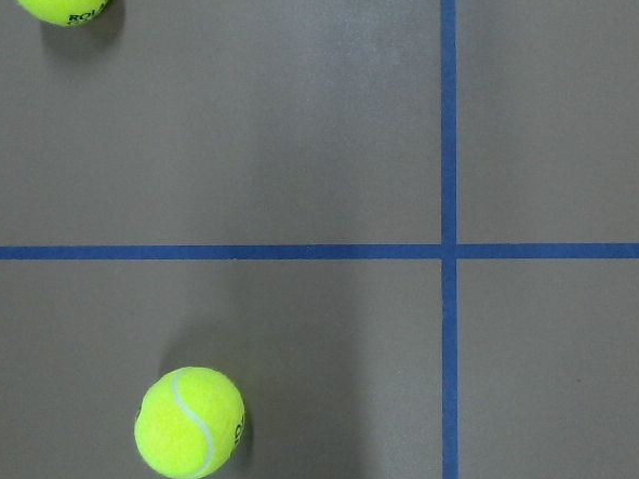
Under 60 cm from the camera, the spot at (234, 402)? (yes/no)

Yes.

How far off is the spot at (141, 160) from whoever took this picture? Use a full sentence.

Along the camera's viewing axis, the spot at (141, 160) is 36.5 cm out.

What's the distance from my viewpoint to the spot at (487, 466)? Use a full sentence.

Seen from the camera, the spot at (487, 466) lies at a depth of 33.2 cm.

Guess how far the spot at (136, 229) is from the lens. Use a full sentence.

The distance from the camera to the spot at (136, 229) is 36.4 cm.

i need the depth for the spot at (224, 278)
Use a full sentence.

The spot at (224, 278) lies at roughly 35.6 cm from the camera.

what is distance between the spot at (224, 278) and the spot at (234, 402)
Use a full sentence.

From the spot at (224, 278) to the spot at (234, 402) it is 8.6 cm.

